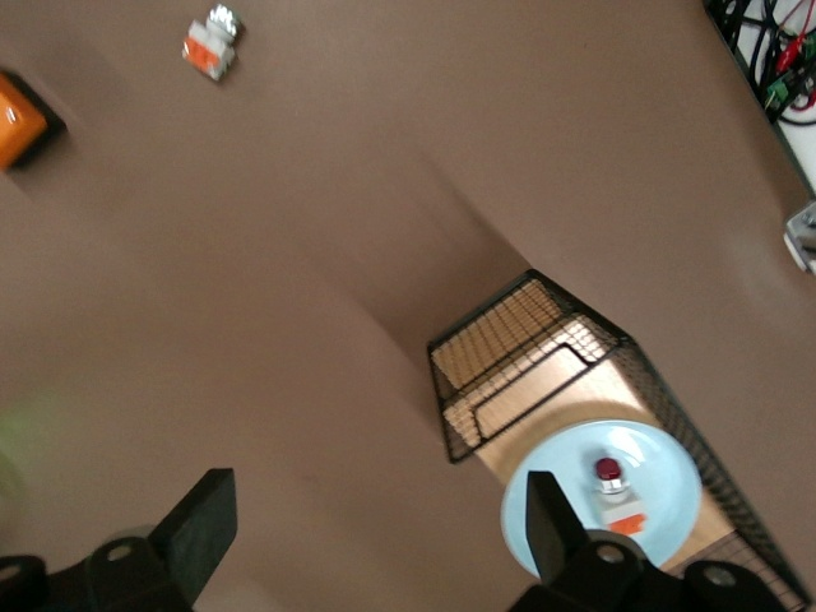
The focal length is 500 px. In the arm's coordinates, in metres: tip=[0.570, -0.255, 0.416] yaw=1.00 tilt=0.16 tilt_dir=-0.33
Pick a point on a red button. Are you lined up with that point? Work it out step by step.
Red button: pixel (611, 476)
Spot straight below the gripper: (388, 277)
Error right in the picture ≈ 0.201 m
Error up in the picture ≈ -0.159 m
Picture right, in the arm's axes = (cos(yaw), sin(yaw)) = (cos(1.00), sin(1.00)) = (0.540, 0.841)
Picture up, in the arm's axes = (-sin(yaw), cos(yaw)) = (-0.841, 0.540)
Move = error right × picture right + error up × picture up = 0.201 × (0.540, 0.841) + (-0.159) × (-0.841, 0.540) = (0.242, 0.083) m
New position = tip + move = (0.570, -0.255) + (0.242, 0.083) = (0.812, -0.172) m
Distance to move = √(0.242² + 0.083²) = 0.256 m
Lined up (within 0.02 m)? 0.256 ≥ 0.02, so no
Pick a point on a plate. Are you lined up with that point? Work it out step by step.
Plate: pixel (663, 476)
Spot straight below the gripper: (388, 277)
Error right in the picture ≈ 0.259 m
Error up in the picture ≈ -0.170 m
Picture right, in the arm's axes = (cos(yaw), sin(yaw)) = (cos(1.00), sin(1.00)) = (0.540, 0.841)
Picture up, in the arm's axes = (-sin(yaw), cos(yaw)) = (-0.841, 0.540)
Move = error right × picture right + error up × picture up = 0.259 × (0.540, 0.841) + (-0.170) × (-0.841, 0.540) = (0.283, 0.126) m
New position = tip + move = (0.570, -0.255) + (0.283, 0.126) = (0.853, -0.129) m
Distance to move = √(0.283² + 0.126²) = 0.310 m
Lined up (within 0.02 m)? 0.310 ≥ 0.02, so no
